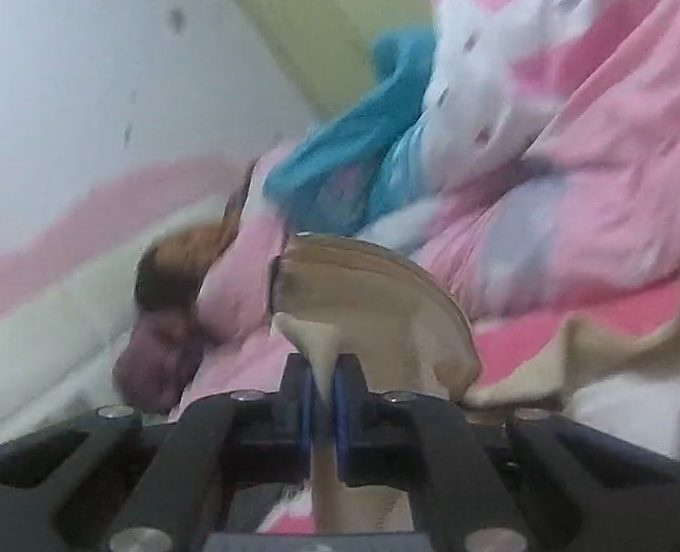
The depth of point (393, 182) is 0.946 m.
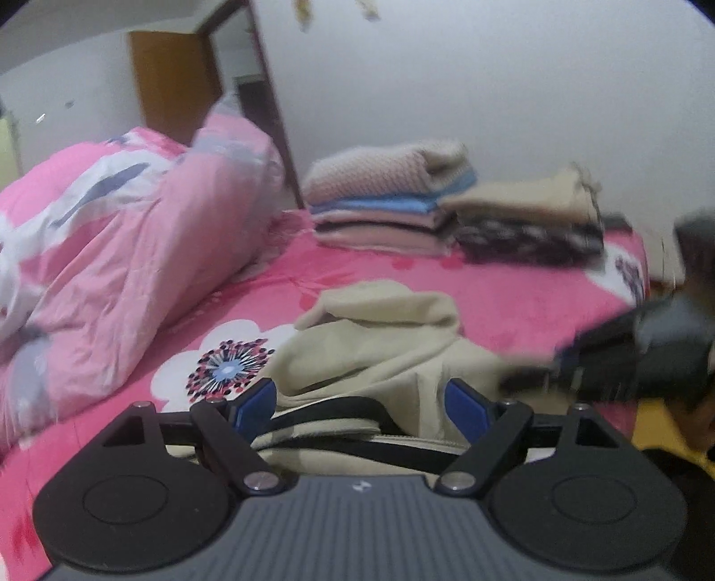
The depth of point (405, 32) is 1.117 m.
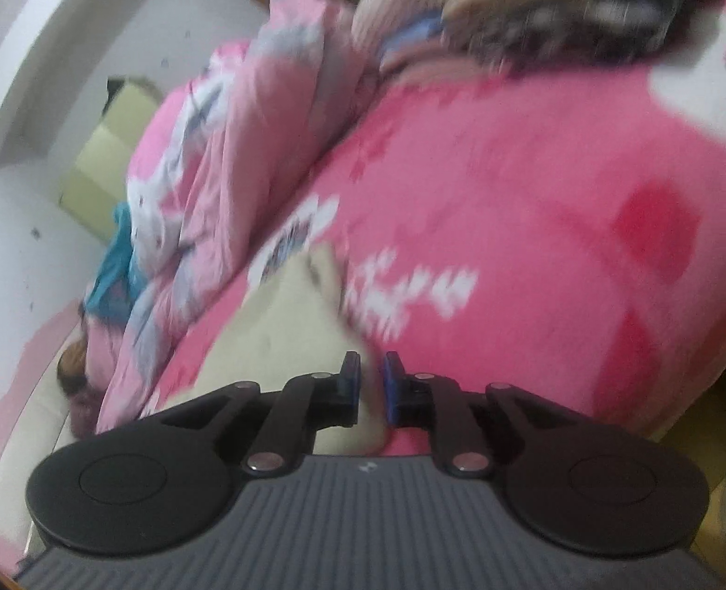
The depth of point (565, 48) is 0.186 m.
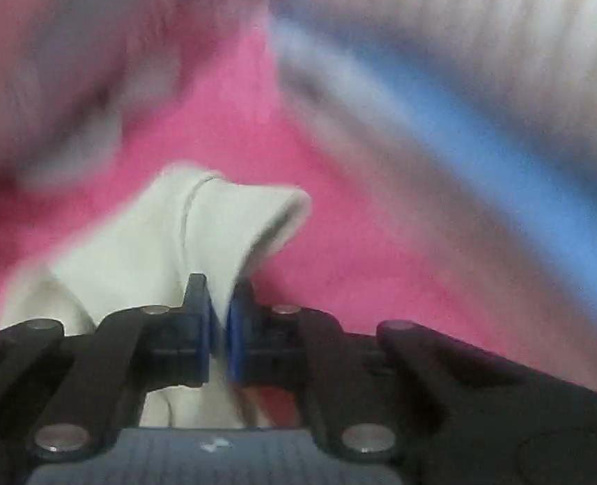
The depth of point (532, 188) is 0.173 m.
